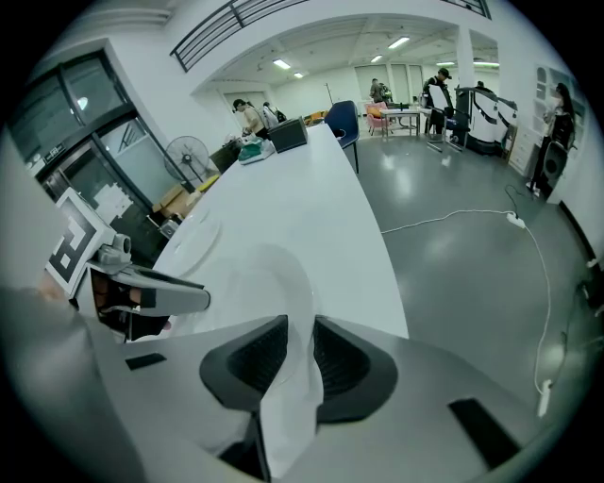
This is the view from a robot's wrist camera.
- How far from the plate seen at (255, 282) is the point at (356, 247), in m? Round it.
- approximately 0.11 m
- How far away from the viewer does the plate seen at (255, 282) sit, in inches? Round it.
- approximately 6 in
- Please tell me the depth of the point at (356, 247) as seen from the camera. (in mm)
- approximately 145 mm
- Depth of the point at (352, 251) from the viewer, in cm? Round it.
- approximately 14 cm
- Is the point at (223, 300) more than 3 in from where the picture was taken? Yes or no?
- yes
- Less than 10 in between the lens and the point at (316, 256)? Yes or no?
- yes
